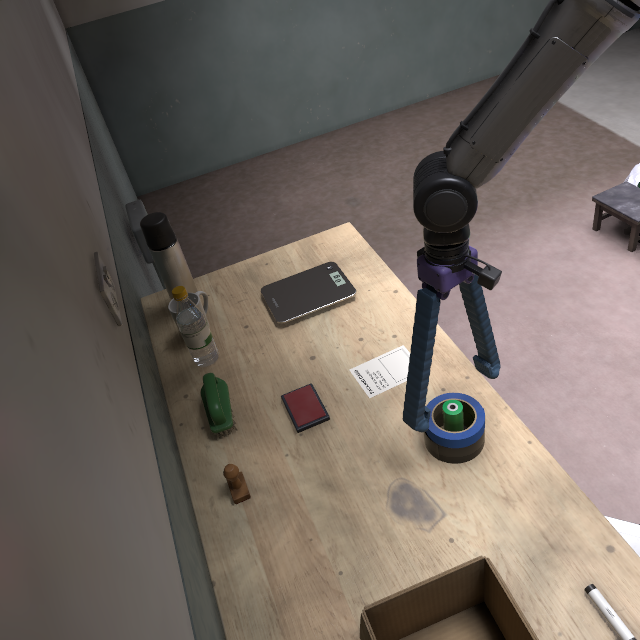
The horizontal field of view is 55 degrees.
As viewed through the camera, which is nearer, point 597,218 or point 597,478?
point 597,478

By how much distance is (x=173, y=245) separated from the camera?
153.9cm

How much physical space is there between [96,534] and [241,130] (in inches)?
155.37

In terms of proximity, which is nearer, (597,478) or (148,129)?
(597,478)

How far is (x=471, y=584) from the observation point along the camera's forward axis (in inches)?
35.35

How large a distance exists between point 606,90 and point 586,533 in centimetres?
398.7

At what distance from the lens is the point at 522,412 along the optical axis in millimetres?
2308

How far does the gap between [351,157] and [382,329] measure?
9.355 ft

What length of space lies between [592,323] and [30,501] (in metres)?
2.54

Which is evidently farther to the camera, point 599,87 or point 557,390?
point 599,87

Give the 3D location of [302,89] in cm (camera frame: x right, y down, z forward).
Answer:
(-12.0, -157.5, 418.7)

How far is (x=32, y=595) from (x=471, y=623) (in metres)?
0.74

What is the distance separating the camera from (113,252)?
1548mm

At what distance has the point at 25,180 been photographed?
85.2 cm

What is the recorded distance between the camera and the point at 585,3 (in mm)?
631

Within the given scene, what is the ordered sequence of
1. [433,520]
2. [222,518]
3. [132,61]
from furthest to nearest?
[132,61] → [222,518] → [433,520]

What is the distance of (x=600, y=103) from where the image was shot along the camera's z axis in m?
4.04

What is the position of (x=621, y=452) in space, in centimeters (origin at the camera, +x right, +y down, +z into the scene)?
(103.9, 45.7, 211.1)

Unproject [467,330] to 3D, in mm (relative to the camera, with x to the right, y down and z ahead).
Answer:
(646, 46, 2683)

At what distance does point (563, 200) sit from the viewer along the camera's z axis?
329.0 cm

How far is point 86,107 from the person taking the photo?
264.9 centimetres

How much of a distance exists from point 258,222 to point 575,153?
1923 millimetres

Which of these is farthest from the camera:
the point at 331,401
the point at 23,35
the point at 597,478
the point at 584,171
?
the point at 584,171
